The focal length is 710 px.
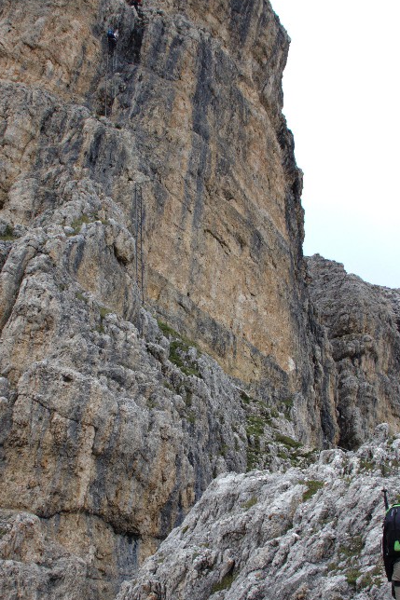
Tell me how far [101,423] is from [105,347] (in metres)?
4.31

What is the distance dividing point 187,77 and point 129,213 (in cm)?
1657

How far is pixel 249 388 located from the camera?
180ft

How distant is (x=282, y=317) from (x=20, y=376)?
115 ft

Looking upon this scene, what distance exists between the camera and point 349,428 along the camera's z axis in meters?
74.7

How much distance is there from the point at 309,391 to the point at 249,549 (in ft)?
153

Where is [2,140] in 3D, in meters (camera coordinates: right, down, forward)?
(-13.11, -10.59, 47.63)

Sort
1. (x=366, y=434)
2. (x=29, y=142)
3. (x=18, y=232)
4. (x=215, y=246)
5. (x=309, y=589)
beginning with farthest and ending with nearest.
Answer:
(x=366, y=434), (x=215, y=246), (x=29, y=142), (x=18, y=232), (x=309, y=589)

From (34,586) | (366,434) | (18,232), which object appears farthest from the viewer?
(366,434)

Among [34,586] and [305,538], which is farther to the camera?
[34,586]

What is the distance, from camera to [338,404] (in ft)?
252

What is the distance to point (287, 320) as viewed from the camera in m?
63.6

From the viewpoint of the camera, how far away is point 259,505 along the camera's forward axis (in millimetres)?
19134

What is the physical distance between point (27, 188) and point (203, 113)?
20.8m

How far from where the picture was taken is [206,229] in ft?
187

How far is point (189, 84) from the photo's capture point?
5934cm

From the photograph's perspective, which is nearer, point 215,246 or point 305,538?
point 305,538

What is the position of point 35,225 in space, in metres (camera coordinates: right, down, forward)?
(-9.14, -4.17, 39.81)

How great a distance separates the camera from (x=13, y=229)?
40.9 metres

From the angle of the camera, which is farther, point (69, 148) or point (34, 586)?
point (69, 148)

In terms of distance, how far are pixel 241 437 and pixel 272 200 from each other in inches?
1220

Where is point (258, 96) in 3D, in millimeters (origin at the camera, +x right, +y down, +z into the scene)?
(5609, -19421, 68800)

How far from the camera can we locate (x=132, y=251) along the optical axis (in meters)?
41.5
